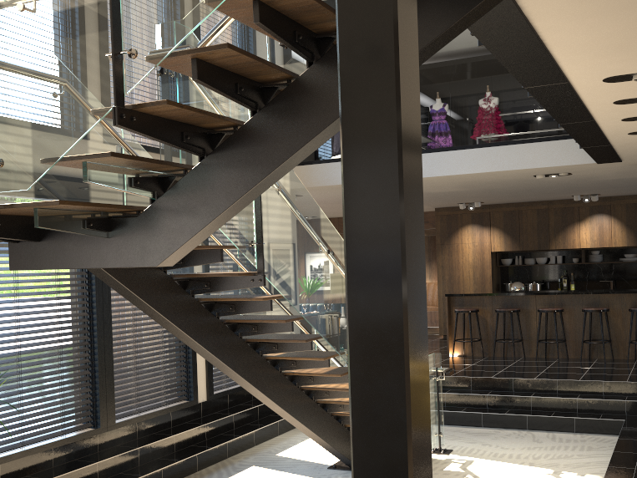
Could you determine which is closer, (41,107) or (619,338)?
(41,107)

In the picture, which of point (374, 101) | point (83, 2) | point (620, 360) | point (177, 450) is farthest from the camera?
point (620, 360)

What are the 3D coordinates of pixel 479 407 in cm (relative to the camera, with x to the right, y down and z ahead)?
(210, 219, 947)

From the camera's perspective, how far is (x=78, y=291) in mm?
7160

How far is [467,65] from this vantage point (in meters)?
33.1

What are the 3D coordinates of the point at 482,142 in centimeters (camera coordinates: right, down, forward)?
(640, -375, 2875)

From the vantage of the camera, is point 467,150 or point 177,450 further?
point 467,150

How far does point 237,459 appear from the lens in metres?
8.14

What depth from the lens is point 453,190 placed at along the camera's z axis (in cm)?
1169

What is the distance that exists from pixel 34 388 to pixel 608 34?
5.47 meters

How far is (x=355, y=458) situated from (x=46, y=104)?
6.70 ft

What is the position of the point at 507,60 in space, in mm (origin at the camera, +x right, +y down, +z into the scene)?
(1072, -1011, 4211)

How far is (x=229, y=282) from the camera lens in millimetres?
4991

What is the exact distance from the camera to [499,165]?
9417mm

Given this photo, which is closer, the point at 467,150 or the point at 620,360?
the point at 467,150

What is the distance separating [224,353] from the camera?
5427 mm

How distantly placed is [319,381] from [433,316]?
34.0 feet

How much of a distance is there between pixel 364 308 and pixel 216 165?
5.18 feet

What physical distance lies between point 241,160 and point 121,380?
4999 mm

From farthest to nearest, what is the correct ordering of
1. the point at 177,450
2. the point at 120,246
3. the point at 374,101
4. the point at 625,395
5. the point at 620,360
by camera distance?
the point at 620,360
the point at 625,395
the point at 177,450
the point at 120,246
the point at 374,101

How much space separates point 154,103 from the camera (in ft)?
9.59

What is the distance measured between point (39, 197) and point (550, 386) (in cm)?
695

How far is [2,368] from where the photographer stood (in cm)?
635
